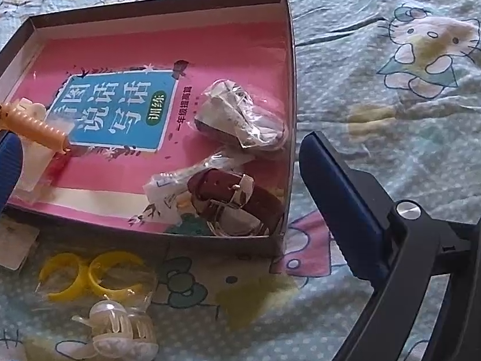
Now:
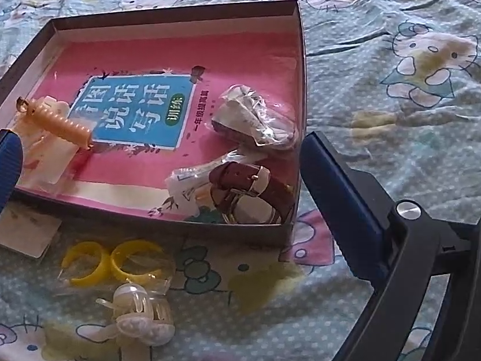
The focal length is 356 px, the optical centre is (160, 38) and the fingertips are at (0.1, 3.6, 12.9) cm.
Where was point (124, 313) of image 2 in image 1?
[101, 332]
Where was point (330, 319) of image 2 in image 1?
[326, 335]
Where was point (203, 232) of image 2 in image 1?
[185, 243]
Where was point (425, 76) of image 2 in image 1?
[425, 64]
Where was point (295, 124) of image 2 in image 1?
[285, 122]
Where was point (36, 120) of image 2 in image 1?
[10, 123]
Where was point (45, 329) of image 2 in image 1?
[25, 345]
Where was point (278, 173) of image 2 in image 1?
[266, 176]
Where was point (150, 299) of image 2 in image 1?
[129, 317]
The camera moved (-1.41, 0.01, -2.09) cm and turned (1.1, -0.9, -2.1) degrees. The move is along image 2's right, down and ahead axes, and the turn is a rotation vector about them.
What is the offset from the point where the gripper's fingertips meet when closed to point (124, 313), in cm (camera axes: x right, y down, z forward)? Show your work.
Match in image 1: (101, 332)
Lens distortion: too large to triangulate
Depth by eye ≈ 15.4 cm
Right of the camera ≈ -2.0 cm
Down from the camera ≈ 15.4 cm
From the fingertips = (right, down, depth) − fingertips = (-2.0, 15.4, 15.4) − (0.1, 3.6, 12.9) = (-2.1, 11.8, 2.5) cm
Between the fingers? no
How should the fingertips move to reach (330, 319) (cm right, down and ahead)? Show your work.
Match in image 1: (326, 335)
Lens distortion: too large to triangulate
Depth by eye ≈ 13.7 cm
Right of the camera ≈ 9.7 cm
Down from the camera ≈ 16.0 cm
From the fingertips = (right, down, depth) − fingertips = (9.7, 16.0, 13.7) − (0.1, 3.6, 12.9) = (9.6, 12.4, 0.8) cm
Between the fingers? no
